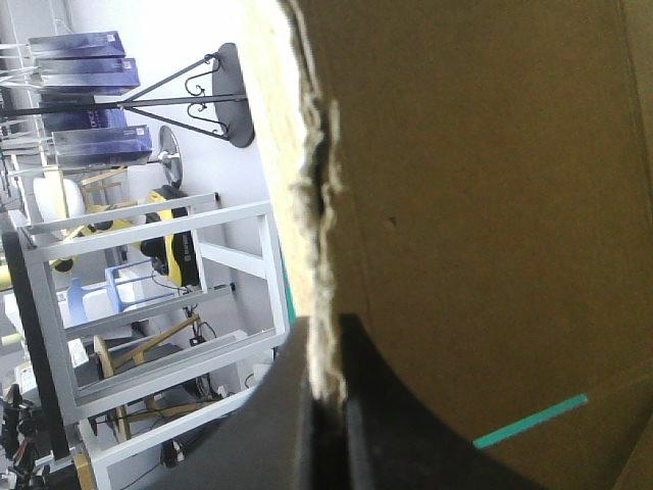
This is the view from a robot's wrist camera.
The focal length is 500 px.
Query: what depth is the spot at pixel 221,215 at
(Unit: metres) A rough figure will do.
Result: That's 2.2 m.
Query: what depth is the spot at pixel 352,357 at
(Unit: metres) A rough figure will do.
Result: That's 0.1 m.
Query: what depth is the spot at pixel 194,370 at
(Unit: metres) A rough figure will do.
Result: That's 2.2 m.
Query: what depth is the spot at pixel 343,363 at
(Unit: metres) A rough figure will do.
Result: That's 0.1 m.
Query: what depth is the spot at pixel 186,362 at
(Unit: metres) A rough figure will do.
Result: That's 2.3 m.
